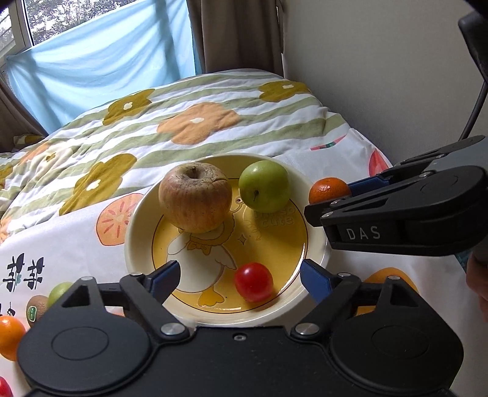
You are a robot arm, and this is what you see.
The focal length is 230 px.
Toward the small red tomato seen at (253, 281) in the image: is the orange mandarin seen at (328, 191) moved up or down?
A. down
B. up
A

Would a person carrying the small red tomato seen at (253, 281) over to the orange mandarin seen at (328, 191) have to move it toward the right or the left side of the photo?
A. left
B. right
B

Would a person carrying the small red tomato seen at (253, 281) over to the yellow duck-print plate seen at (131, 241) have to move it toward the right or the left side of the photo?
A. right
B. left
B

